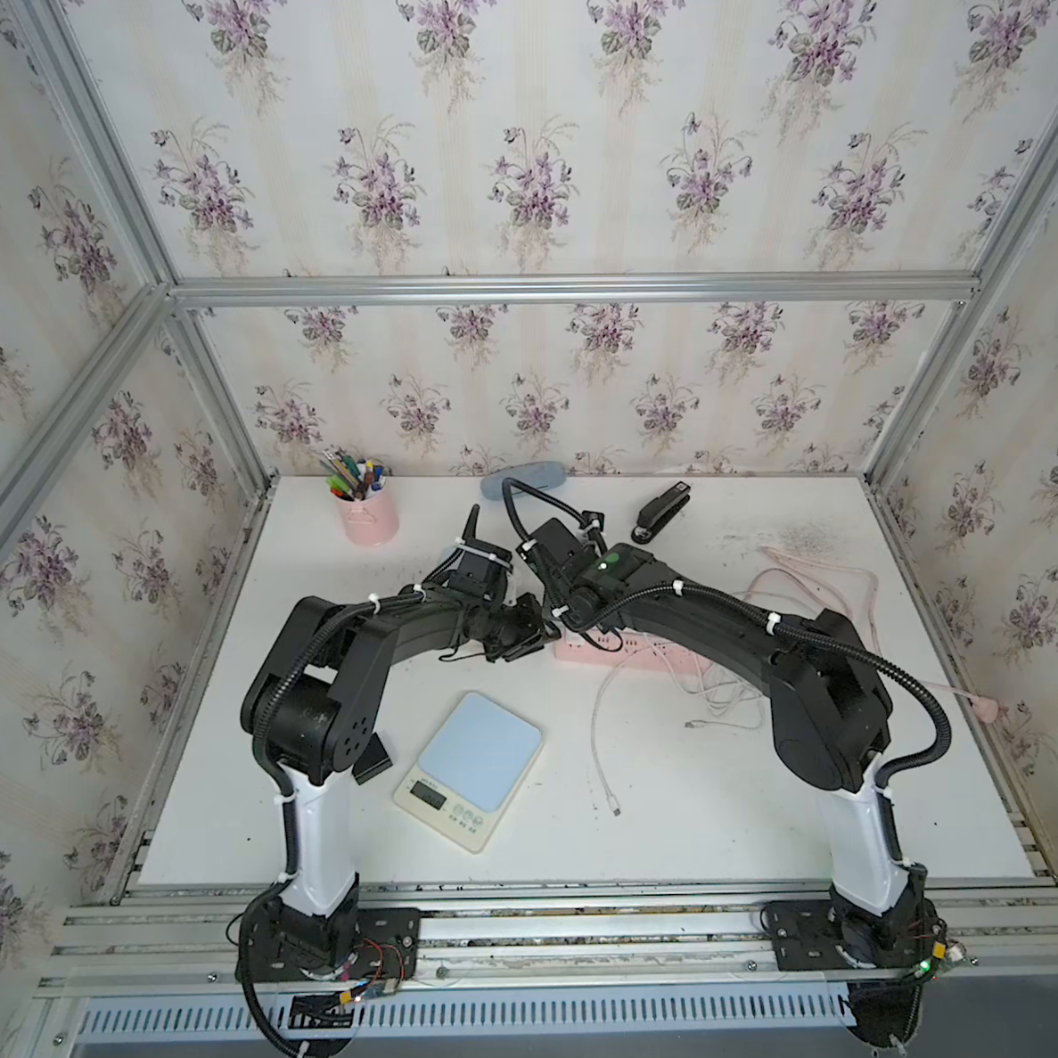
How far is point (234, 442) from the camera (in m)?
1.146
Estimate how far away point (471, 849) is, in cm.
80.5
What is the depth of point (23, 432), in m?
0.715
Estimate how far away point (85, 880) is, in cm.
79.2
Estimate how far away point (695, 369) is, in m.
1.103
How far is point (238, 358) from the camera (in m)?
1.063
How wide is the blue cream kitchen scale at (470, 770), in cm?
13.6
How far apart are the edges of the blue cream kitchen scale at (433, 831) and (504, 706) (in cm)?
17.8
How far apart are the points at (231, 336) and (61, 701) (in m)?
0.576
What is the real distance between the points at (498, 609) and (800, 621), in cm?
41.8
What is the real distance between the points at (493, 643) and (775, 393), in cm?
67.3
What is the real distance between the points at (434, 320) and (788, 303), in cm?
55.5
